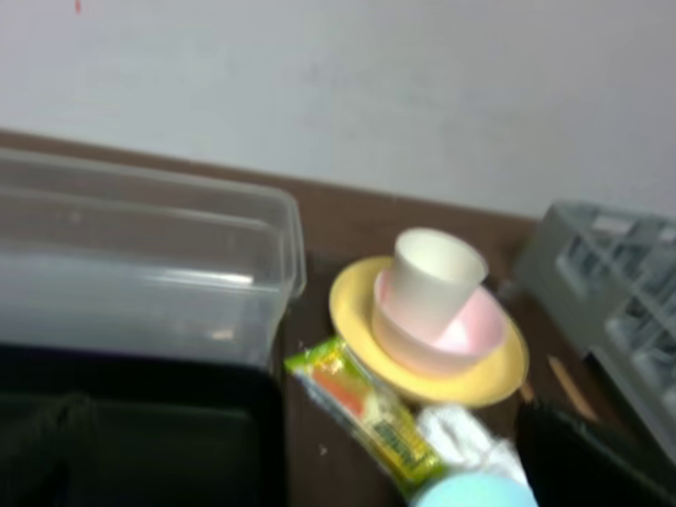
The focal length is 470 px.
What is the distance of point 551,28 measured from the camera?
0.579 metres

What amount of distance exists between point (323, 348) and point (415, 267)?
0.101m

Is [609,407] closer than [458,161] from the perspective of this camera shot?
Yes

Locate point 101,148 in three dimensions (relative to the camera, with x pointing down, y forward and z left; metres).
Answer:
(-0.137, 0.589, 0.310)

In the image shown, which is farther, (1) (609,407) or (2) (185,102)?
(2) (185,102)

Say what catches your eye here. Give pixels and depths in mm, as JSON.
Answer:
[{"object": "pale pink bowl", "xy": [471, 329], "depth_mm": 429}]

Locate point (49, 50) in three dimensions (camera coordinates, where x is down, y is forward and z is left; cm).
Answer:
(-23.5, 51.7, 33.5)

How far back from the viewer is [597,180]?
0.712 meters

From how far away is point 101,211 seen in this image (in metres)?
0.382

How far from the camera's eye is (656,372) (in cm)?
39.6

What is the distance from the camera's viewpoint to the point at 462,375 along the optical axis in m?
0.408

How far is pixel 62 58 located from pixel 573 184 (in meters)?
0.708

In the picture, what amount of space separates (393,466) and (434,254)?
18.0 centimetres

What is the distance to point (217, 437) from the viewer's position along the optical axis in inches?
12.29

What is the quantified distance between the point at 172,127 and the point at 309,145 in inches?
7.02

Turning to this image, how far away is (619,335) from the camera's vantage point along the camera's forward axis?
43.3cm

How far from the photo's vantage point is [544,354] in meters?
0.469
